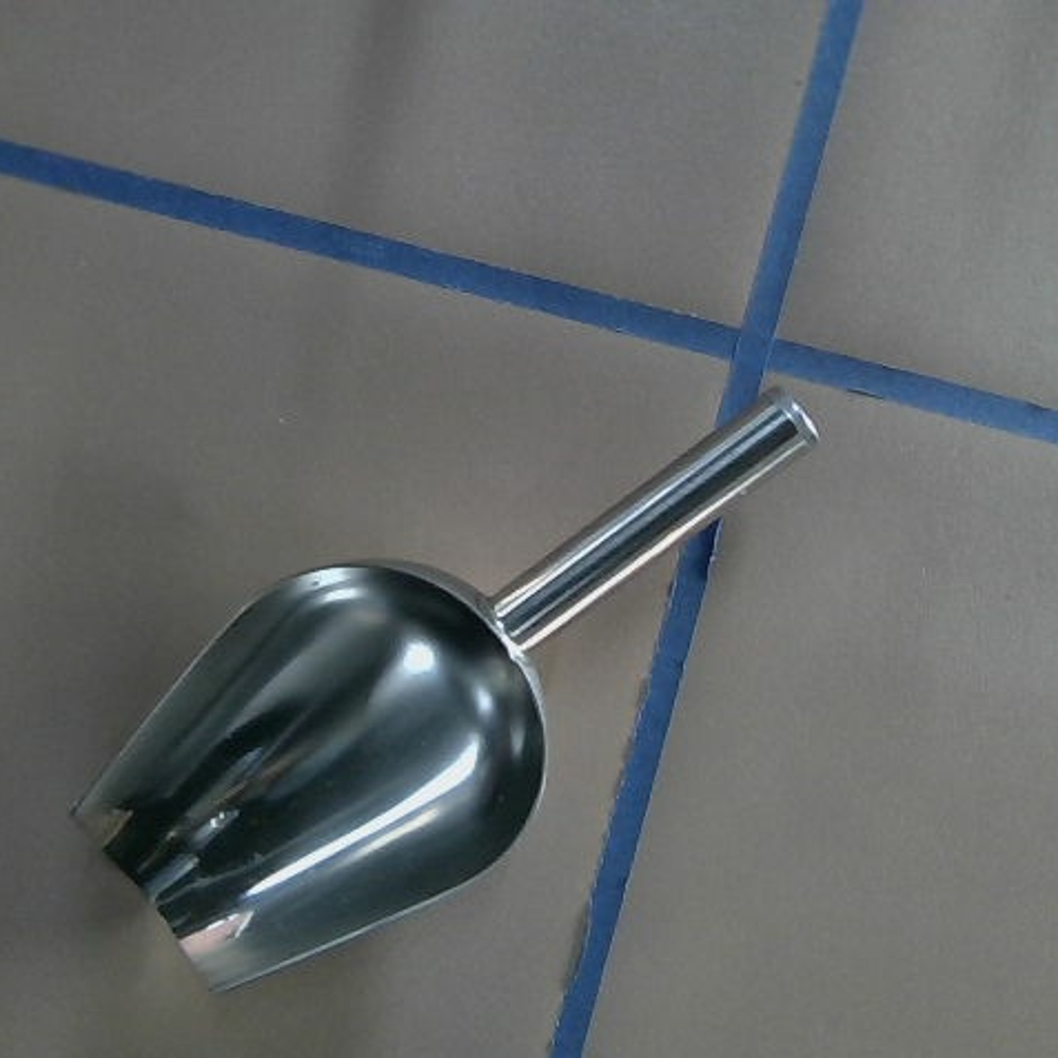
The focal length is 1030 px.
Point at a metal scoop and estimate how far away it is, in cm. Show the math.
Location: (340, 764)
Endpoints: (156, 906), (789, 398)
Apparent size = sqrt((789 - 156)^2 + (906 - 398)^2) = 812 px
Real size: about 23.8 cm
Distance from the camera = focal length * real size / apparent size = 1030 * 23.8 / 812 = 30.2 cm
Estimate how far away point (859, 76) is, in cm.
30.8
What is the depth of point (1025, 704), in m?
0.317
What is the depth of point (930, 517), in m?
0.314
